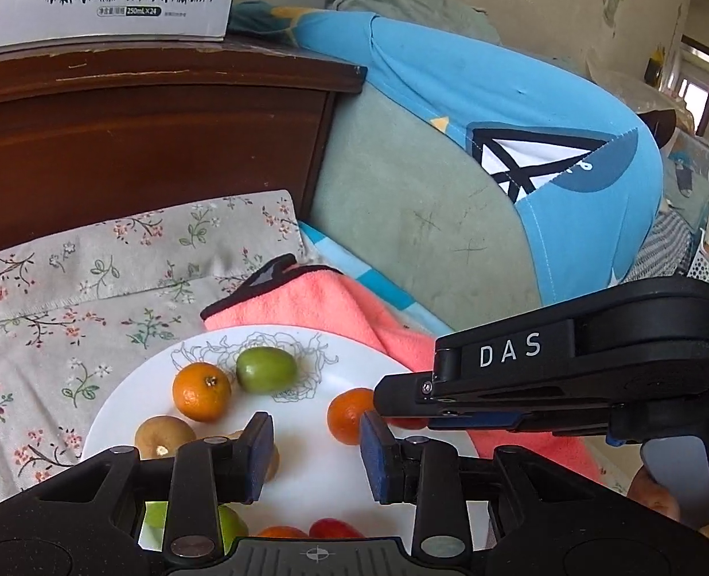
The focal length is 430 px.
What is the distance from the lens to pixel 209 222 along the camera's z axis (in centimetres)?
35.0

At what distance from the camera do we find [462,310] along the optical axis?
1.209 feet

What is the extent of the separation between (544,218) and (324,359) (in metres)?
0.189

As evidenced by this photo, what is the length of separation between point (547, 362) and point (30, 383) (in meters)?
0.260

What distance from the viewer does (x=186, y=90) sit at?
294mm

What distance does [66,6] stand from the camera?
0.720 feet

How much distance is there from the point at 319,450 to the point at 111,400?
114 mm

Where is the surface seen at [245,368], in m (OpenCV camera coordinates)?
(-0.058, 0.043, 0.221)

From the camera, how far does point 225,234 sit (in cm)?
36.1

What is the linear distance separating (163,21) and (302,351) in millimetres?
298

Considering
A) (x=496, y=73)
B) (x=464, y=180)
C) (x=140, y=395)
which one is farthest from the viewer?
(x=464, y=180)

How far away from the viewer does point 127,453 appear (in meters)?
0.085

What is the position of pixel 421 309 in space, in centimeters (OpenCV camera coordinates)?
(6.3, 2.0, 39.4)

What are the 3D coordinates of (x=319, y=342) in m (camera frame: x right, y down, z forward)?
(-0.022, 0.034, 0.267)

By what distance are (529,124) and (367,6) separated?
444 millimetres

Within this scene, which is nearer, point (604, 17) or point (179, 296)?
point (179, 296)

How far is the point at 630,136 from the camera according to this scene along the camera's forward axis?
0.792ft

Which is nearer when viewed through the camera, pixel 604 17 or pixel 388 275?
pixel 388 275

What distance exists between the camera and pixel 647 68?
1986 millimetres

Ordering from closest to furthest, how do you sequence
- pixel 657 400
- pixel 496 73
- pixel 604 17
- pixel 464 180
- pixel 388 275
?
pixel 657 400
pixel 496 73
pixel 464 180
pixel 388 275
pixel 604 17

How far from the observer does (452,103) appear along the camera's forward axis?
327 mm

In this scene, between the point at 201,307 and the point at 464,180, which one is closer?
the point at 201,307

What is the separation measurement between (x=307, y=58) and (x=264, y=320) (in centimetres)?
23.5
